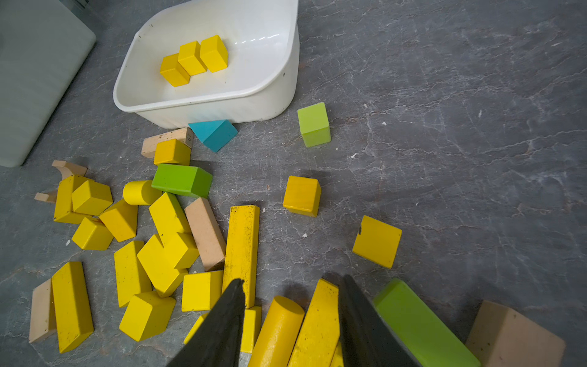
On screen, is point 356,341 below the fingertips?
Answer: Yes.
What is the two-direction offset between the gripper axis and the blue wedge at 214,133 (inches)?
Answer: In the gripper frame, pointing the fingers straight at the blue wedge at 214,133 calls for a shift of 3.7 inches to the left and 0.8 inches up.
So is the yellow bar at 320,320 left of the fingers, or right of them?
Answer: Right, I think.
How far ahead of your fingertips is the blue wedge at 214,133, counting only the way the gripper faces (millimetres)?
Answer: 186 millimetres more.
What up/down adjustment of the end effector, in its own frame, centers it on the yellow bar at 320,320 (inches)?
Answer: In the gripper frame, the vertical correction needed to align with the yellow bar at 320,320 is 3.5 inches down.
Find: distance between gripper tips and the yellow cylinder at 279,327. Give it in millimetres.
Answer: Close to 99 millimetres.
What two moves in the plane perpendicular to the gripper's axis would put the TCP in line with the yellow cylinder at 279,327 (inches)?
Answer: Move 0.3 inches to the left and 3.6 inches down.
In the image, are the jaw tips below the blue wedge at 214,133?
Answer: Yes.
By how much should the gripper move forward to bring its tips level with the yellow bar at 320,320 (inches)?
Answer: 1.7 inches.
